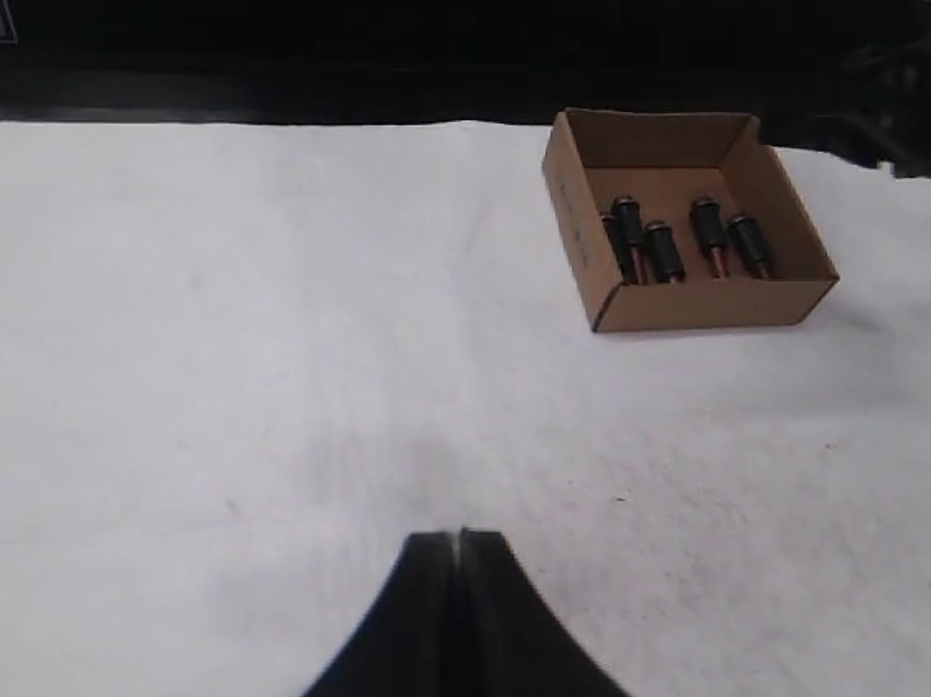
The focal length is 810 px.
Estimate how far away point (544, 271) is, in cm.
54.7
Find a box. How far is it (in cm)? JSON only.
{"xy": [666, 160], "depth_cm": 60.8}
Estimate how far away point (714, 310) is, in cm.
52.3
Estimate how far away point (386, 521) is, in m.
0.433
